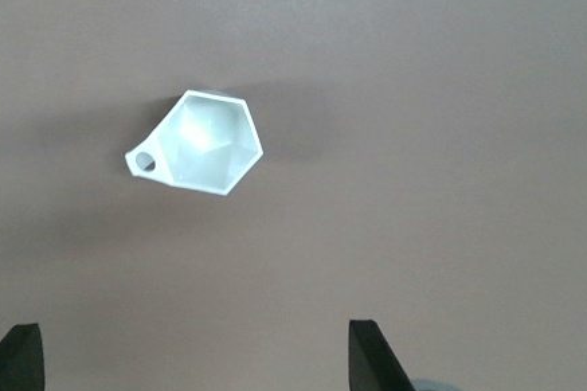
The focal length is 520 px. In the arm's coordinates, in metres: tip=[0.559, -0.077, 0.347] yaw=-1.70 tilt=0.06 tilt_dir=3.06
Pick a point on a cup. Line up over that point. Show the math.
Cup: pixel (211, 144)
Where the gripper would land: (214, 147)
Error right in the image: about -0.002 m
Error up in the image: about 0.003 m
Image right, in the arm's axes = (cos(yaw), sin(yaw)) = (cos(-1.70), sin(-1.70)) = (-0.129, -0.992)
Image up, in the arm's axes = (-sin(yaw), cos(yaw)) = (0.992, -0.129)
Move = error right * image right + error up * image up = -0.002 * (-0.129, -0.992) + 0.003 * (0.992, -0.129) = (0.003, 0.002) m
Target = tip + move = (0.559, -0.077) + (0.003, 0.002) = (0.562, -0.075) m
Length of the move = sqrt(0.003^2 + 0.002^2) = 0.004 m
Lined up before the move (within 0.02 m)? 0.004 < 0.02, so yes
